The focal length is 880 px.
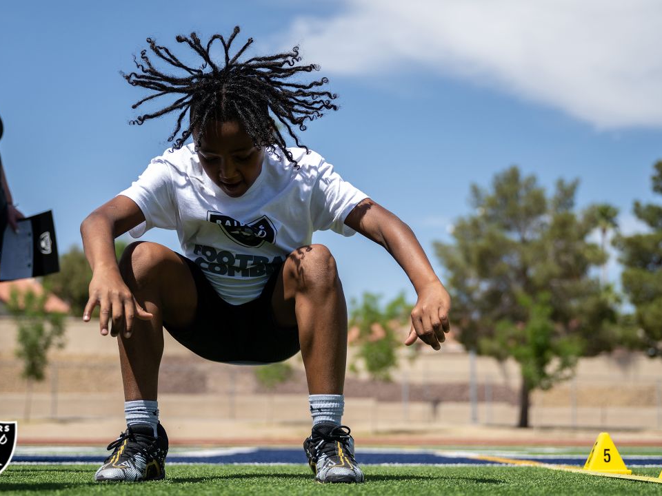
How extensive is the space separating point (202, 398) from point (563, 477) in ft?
116

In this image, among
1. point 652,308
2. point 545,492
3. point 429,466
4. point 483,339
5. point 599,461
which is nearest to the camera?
point 545,492

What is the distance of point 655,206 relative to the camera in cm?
2284

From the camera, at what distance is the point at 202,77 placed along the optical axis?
3429 millimetres

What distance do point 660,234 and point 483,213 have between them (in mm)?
14656

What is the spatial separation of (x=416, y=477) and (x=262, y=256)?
1069mm

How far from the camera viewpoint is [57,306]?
44.3 m

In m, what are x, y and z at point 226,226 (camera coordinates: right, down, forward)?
(-0.40, -0.08, 3.43)

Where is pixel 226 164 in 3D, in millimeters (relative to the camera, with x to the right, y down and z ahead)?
(-383, -305, 3253)

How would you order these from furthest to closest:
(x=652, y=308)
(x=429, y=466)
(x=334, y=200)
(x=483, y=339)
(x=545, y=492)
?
(x=483, y=339) → (x=652, y=308) → (x=429, y=466) → (x=334, y=200) → (x=545, y=492)

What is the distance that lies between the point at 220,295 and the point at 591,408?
3508cm

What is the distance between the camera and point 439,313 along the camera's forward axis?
2735 mm

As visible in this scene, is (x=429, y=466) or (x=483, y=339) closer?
(x=429, y=466)

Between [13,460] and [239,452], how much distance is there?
9.05ft

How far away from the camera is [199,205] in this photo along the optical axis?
342cm

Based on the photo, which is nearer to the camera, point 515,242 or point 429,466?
point 429,466

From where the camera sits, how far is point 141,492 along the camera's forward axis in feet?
8.54

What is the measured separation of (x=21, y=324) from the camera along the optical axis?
85.7 feet

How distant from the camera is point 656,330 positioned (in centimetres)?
2186

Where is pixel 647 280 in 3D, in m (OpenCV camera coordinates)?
(8.21, 0.85, 22.54)

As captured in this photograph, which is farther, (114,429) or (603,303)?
(603,303)

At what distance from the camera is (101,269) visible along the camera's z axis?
2.75 meters

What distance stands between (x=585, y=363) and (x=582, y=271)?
4.04m
